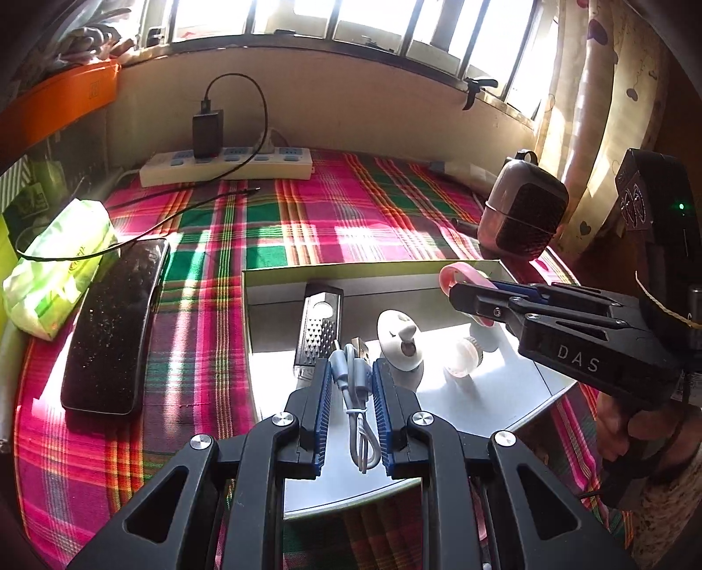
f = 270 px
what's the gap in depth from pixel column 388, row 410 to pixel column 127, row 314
0.062 m
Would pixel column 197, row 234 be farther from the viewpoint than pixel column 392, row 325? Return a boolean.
True
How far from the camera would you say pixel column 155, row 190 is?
0.276 m
